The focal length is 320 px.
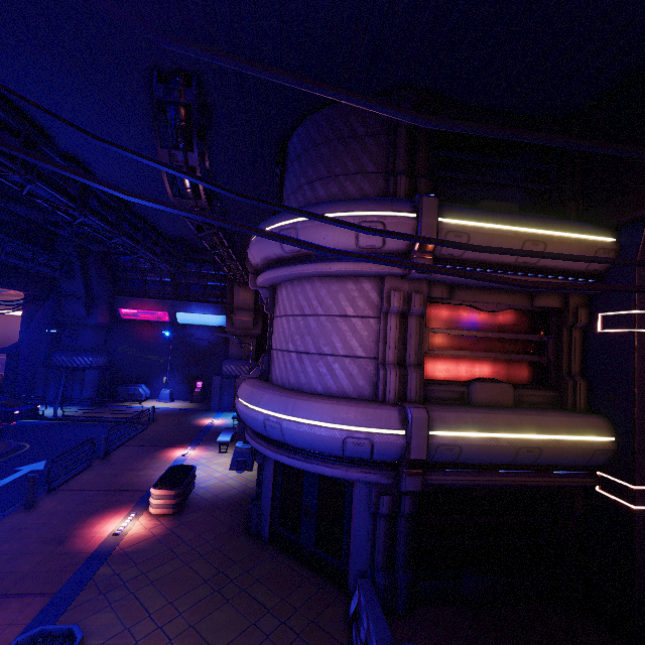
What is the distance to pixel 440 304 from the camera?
8.38 meters

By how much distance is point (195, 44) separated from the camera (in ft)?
3.38

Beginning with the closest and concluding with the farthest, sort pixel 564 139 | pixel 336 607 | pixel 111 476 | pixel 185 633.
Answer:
pixel 564 139
pixel 185 633
pixel 336 607
pixel 111 476

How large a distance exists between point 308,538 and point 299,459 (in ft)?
9.42

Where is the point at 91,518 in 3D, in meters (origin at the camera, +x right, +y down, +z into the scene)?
(-7.30, 6.19, 10.18)

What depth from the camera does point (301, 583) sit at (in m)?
8.04

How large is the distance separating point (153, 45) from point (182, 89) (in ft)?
3.11

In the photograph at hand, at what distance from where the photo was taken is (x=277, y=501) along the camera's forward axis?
9547 millimetres

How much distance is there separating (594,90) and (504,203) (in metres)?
3.38

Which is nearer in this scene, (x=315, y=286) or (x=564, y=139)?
(x=564, y=139)

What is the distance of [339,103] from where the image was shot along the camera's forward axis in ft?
28.3

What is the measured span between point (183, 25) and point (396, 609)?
45.1 ft

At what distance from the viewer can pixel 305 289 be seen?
8656 millimetres

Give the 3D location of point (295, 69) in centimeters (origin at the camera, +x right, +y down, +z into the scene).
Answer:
(-66, -626, 796)

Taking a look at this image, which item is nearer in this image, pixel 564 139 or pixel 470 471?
pixel 564 139

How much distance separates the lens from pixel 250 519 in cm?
991

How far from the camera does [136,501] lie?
11.4 m

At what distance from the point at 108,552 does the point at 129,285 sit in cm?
2416

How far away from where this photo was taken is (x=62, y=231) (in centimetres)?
1867

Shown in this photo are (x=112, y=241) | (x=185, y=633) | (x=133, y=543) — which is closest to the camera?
(x=185, y=633)

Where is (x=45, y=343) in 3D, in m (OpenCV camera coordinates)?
(-21.20, 1.58, 24.72)

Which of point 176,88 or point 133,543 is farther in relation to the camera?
point 133,543

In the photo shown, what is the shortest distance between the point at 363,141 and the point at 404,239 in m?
8.00
